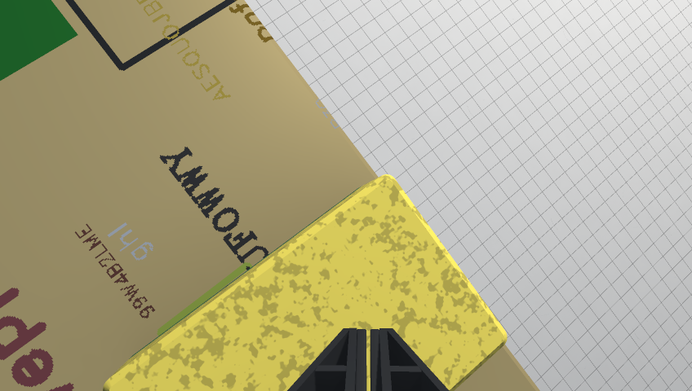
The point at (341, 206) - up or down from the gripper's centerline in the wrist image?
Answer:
up
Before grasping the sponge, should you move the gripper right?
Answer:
no
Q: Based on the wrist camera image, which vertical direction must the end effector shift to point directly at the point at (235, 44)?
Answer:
up
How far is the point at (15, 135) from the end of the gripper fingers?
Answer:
133 millimeters
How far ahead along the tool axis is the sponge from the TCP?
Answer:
20 millimeters
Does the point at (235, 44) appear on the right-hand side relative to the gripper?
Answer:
no
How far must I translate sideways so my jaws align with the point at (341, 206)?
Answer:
left 8 millimeters
